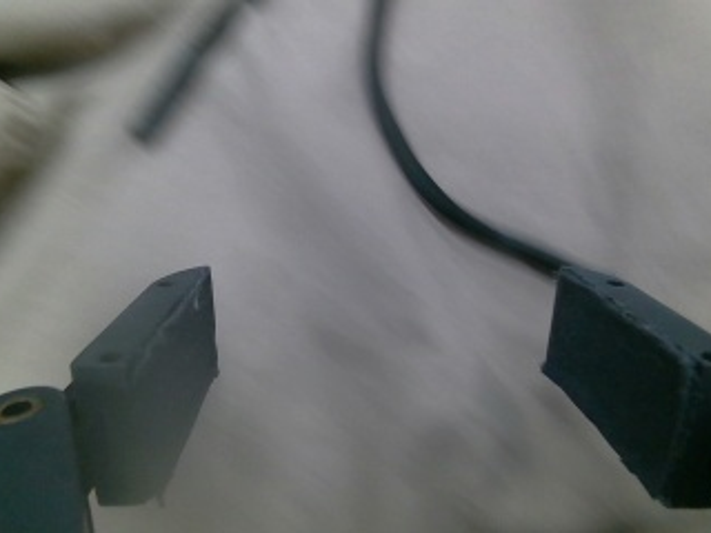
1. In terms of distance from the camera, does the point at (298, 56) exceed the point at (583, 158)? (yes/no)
Yes.
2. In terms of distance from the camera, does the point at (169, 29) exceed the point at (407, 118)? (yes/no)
Yes.
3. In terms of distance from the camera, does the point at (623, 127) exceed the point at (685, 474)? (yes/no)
Yes.
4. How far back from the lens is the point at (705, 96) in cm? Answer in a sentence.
The point at (705, 96) sits 14.5 cm from the camera.
